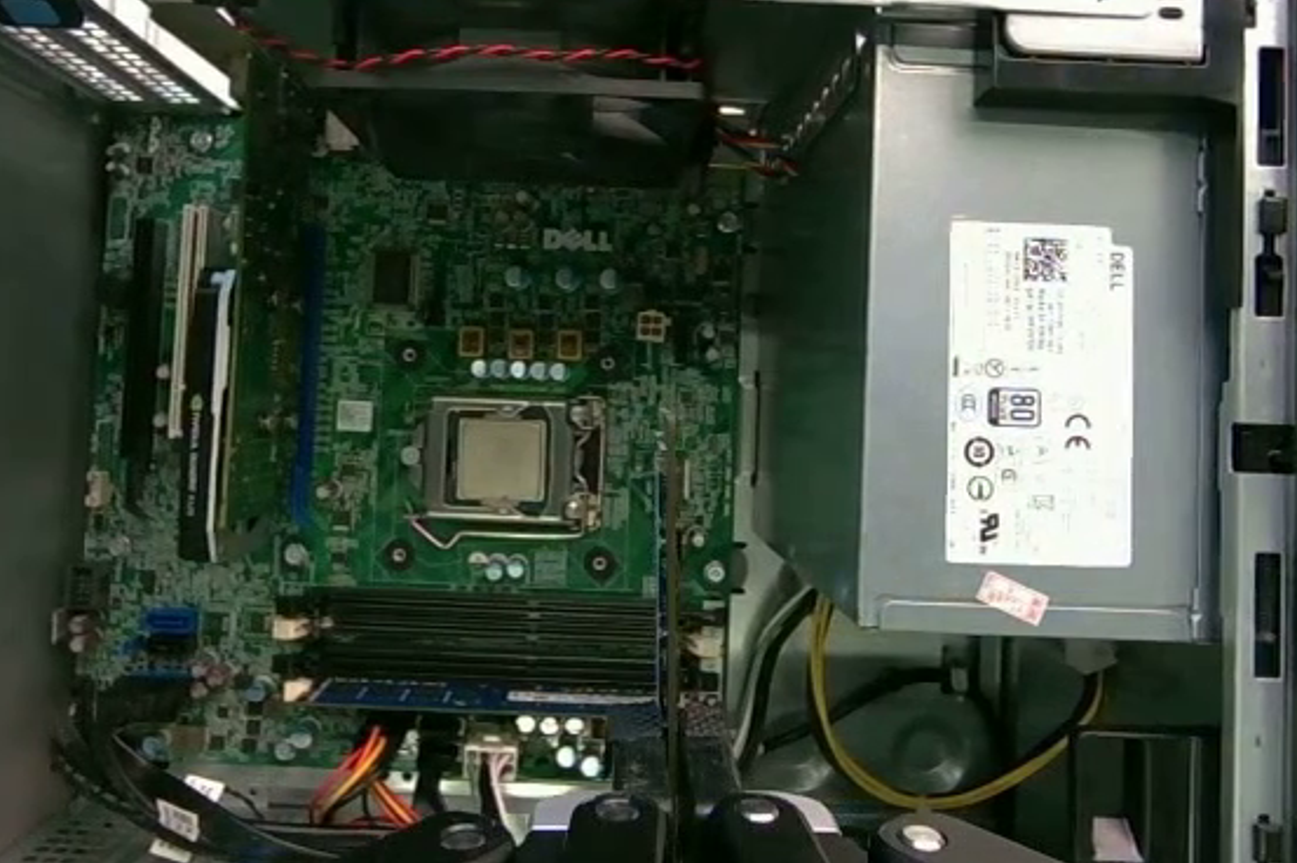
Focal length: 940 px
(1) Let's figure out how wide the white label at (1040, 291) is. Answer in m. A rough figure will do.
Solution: approximately 0.04 meters
